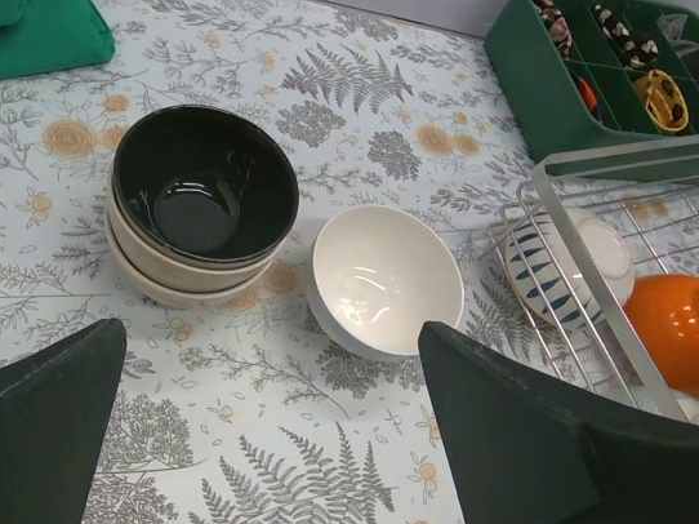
<question>How far left/right must the TCP travel to sit in line with the orange bowl at pixel x=663, y=305 (inches)?</question>
<answer>12.9 inches to the right.</answer>
<question>Operator question: is the dark bowl at pixel x=204, y=183 on the right of the gripper? Reply YES or NO.</question>
<answer>NO.</answer>
<question>How far is the white bowl at pixel x=384, y=279 from my fingertips (inches)?</question>
<answer>10.4 inches.</answer>
<question>Does aligning the hand with the beige bowl at pixel x=164, y=270 involve moving right? Reply YES or NO.</question>
<answer>NO.</answer>
